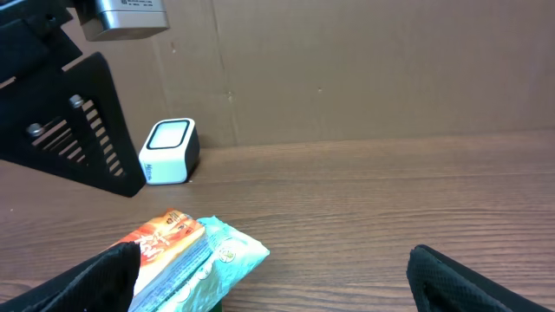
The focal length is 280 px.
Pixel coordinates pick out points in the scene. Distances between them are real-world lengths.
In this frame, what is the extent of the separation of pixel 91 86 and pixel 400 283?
0.314 metres

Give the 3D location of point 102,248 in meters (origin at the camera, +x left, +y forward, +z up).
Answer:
(0.237, 0.384, -0.129)

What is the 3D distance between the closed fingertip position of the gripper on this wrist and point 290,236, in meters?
0.284

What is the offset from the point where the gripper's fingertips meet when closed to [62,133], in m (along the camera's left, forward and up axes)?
(0.102, 0.040, 0.045)

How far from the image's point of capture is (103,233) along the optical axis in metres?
0.414

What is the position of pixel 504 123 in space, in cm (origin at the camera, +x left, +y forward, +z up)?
(-47.3, 57.4, 6.5)

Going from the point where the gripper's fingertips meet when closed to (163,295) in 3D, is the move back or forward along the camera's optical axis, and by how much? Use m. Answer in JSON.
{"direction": "forward", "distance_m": 0.081}

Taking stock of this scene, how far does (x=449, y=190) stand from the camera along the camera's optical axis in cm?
42.1

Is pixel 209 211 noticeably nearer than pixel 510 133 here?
Yes

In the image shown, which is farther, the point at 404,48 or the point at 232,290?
the point at 404,48

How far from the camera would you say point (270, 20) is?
0.537m

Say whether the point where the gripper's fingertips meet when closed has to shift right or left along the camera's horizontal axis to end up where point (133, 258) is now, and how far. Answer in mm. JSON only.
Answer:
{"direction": "left", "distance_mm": 47}

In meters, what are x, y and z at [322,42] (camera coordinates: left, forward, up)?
(-0.092, 0.544, 0.219)

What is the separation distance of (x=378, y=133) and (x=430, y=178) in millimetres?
182

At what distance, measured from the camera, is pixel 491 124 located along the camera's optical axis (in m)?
0.577

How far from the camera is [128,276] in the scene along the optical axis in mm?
90

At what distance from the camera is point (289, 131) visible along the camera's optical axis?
2.071 ft

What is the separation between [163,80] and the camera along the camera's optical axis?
61.2 cm

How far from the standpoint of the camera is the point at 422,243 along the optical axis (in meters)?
0.333

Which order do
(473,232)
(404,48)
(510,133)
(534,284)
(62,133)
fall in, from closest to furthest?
(62,133) < (534,284) < (473,232) < (404,48) < (510,133)

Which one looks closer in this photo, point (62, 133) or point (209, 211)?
point (62, 133)

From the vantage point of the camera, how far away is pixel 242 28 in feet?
1.801

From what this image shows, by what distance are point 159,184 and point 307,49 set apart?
0.385 m

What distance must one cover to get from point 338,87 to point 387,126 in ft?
0.454

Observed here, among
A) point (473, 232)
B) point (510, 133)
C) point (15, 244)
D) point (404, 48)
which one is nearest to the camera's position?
point (473, 232)

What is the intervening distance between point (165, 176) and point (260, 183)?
17.8 cm

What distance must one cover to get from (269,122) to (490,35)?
17.62 inches
